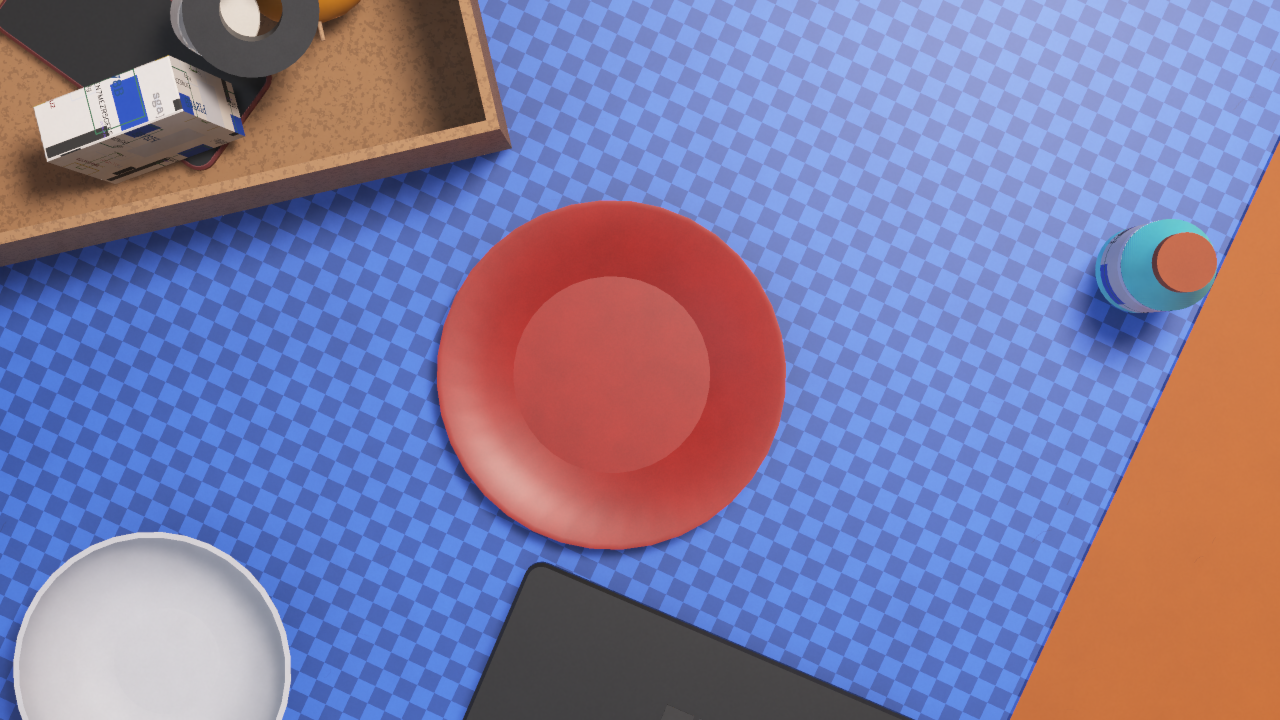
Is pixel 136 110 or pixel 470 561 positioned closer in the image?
pixel 136 110

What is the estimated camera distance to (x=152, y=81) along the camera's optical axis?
1.28 m

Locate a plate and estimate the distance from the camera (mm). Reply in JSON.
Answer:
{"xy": [611, 374], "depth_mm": 1366}

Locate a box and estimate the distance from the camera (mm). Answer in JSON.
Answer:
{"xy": [139, 120], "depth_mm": 1276}

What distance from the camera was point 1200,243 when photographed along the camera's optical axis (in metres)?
1.25

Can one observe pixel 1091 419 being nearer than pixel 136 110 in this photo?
No

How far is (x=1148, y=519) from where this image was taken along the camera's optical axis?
6.917 ft

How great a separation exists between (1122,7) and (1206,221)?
0.413 feet

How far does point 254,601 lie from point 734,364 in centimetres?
29.0

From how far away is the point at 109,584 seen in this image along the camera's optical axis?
135.8 centimetres

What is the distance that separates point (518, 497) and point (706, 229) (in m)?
0.18

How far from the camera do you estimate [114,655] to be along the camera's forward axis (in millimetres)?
1366

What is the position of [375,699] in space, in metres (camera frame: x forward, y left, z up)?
(1.370, 0.145, -0.186)

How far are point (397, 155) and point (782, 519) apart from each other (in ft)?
0.97

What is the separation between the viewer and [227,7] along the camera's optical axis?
1.29m

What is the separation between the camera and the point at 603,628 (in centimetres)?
135.8

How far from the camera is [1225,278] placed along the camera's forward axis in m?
2.11

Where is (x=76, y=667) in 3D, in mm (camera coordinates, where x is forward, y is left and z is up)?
(1361, 307, -167)
